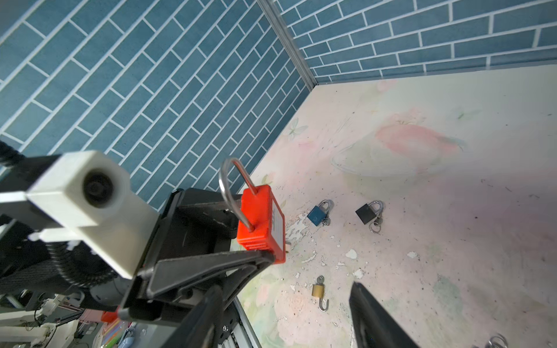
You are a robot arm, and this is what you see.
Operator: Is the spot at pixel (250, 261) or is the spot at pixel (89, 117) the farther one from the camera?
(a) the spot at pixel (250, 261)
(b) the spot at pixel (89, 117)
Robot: (b) the spot at pixel (89, 117)
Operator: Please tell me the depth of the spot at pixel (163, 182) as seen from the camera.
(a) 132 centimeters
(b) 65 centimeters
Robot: (b) 65 centimeters
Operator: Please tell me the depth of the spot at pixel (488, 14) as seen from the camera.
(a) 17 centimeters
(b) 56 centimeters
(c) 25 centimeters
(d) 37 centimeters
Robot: (d) 37 centimeters
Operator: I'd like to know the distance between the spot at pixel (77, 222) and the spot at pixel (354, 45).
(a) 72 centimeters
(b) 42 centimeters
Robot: (a) 72 centimeters
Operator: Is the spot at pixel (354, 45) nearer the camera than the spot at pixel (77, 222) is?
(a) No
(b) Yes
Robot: (a) No
